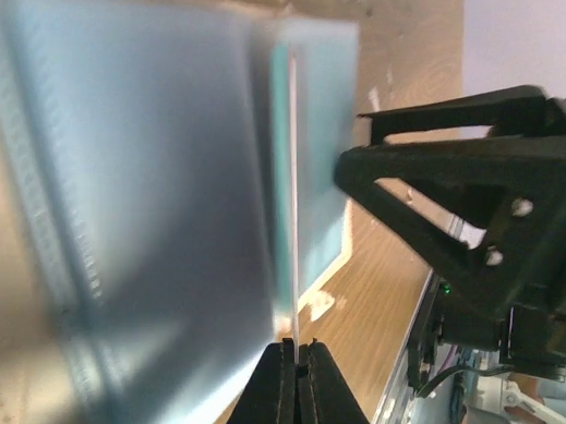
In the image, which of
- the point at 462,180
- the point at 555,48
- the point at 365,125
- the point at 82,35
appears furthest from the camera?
the point at 555,48

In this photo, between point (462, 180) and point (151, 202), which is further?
point (462, 180)

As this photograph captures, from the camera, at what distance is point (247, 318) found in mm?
127

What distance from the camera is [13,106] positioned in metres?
0.07

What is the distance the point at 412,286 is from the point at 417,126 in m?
0.23

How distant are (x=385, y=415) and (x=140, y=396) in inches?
10.82

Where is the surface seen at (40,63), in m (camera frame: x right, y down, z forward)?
(-0.039, -0.024, 0.069)

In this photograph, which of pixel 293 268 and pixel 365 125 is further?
pixel 365 125

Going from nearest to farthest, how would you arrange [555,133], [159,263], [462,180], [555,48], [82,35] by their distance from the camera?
[82,35] → [159,263] → [462,180] → [555,133] → [555,48]

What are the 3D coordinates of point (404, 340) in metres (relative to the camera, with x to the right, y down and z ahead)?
(0.104, 0.110, 0.362)

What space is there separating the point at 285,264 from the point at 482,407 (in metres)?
1.45

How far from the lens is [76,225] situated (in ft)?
0.25

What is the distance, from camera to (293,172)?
0.428 feet

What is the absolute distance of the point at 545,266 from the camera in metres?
0.13

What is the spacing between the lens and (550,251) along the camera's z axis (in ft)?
0.43

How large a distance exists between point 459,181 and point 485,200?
0.06 m

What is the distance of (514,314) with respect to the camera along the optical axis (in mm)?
392

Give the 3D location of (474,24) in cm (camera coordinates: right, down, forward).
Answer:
(26.8, -26.2, 58.7)

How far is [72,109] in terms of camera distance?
7.4 centimetres

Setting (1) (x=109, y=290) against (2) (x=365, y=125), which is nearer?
(1) (x=109, y=290)

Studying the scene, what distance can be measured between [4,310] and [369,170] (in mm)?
116

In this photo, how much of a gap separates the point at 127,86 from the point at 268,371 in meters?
0.06

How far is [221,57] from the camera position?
4.07 inches
